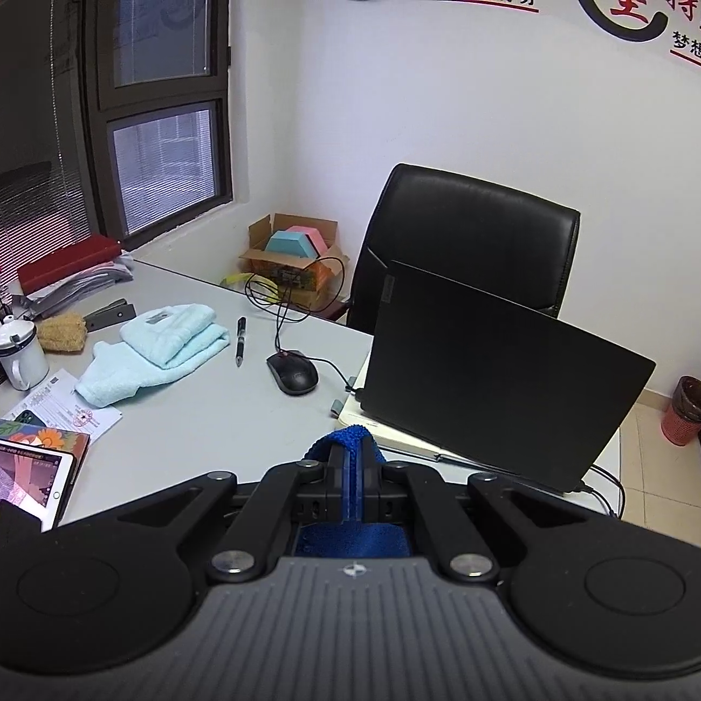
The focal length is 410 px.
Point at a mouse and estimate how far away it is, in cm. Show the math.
Pixel: (296, 376)
Edges: (276, 381), (312, 362)
Size in the image = sqrt((312 - 276)^2 + (381 - 362)^2) = 41 px
True size: about 6.2 cm
Distance = focal length * true size / size in the image = 410 * 6.2 / 41 = 62.0 cm
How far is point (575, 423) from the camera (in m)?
0.393
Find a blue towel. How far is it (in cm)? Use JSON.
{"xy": [167, 342], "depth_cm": 62.6}
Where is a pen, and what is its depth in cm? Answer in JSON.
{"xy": [242, 322], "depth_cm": 73.6}
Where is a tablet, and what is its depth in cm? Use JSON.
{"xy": [26, 475], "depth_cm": 40.2}
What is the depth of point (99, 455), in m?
0.478
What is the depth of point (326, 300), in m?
1.965
